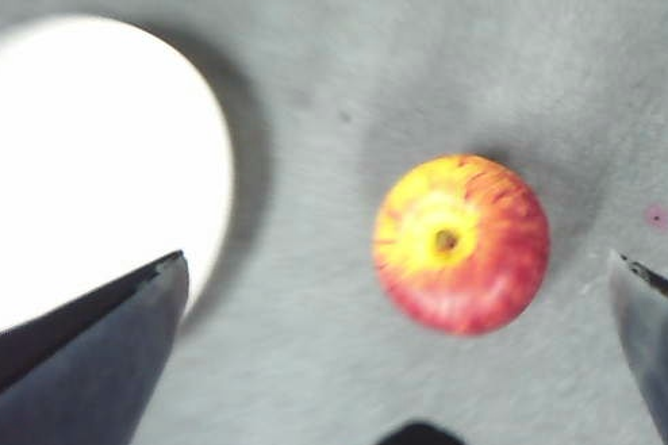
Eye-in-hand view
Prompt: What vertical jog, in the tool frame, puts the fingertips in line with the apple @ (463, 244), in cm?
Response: Down by 4.5 cm

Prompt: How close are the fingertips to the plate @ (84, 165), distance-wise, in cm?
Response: 27.4 cm

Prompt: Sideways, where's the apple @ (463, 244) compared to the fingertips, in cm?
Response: Right by 2.0 cm

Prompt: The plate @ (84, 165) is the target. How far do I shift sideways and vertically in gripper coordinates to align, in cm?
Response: Left by 18.1 cm and down by 5.9 cm

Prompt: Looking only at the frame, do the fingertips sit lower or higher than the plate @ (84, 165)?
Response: Lower

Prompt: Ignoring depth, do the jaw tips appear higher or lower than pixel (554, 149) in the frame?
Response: Lower

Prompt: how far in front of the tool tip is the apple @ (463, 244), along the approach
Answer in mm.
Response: 88 mm

